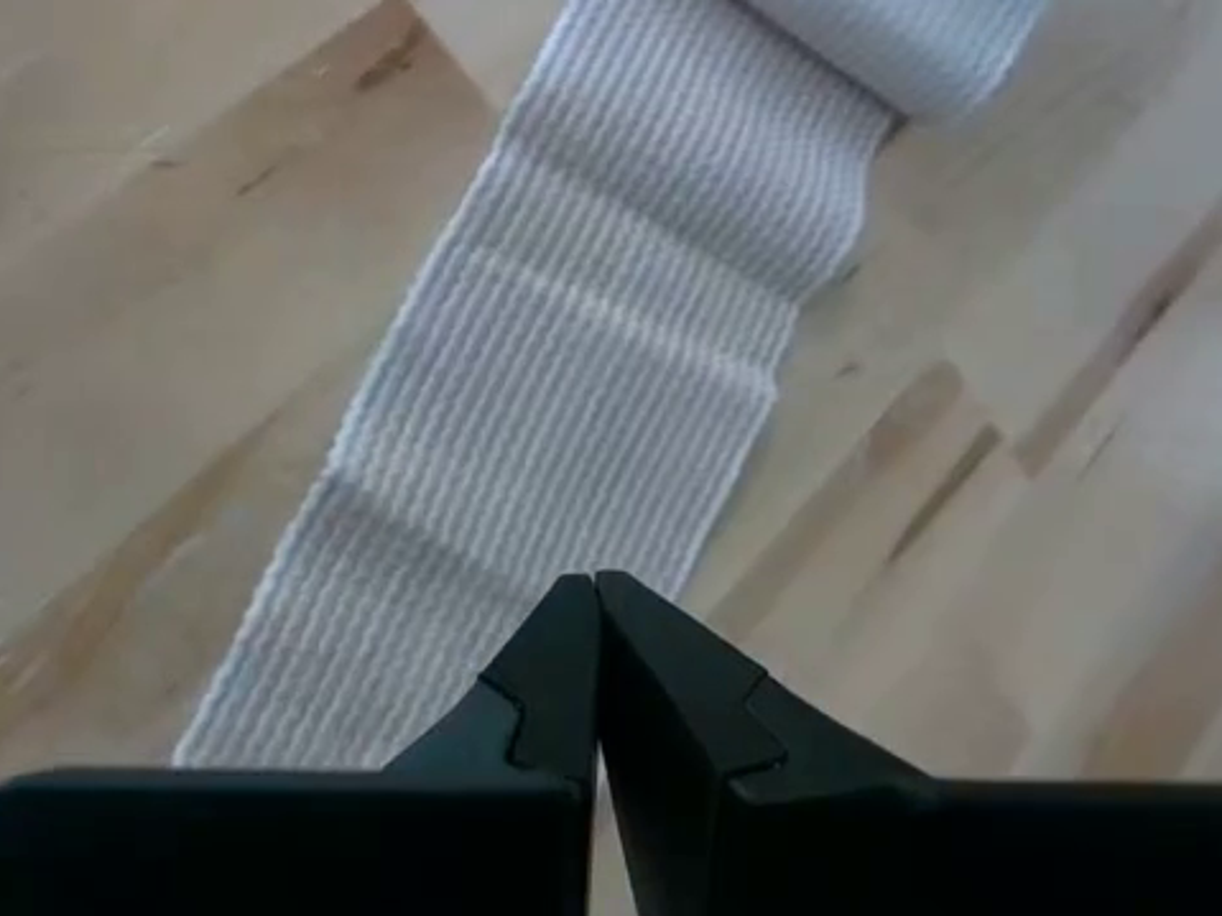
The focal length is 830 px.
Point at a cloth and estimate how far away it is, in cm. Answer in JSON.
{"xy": [557, 419], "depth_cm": 15.9}
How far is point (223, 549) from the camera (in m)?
0.138
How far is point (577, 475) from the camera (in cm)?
16.0
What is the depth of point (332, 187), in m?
0.146
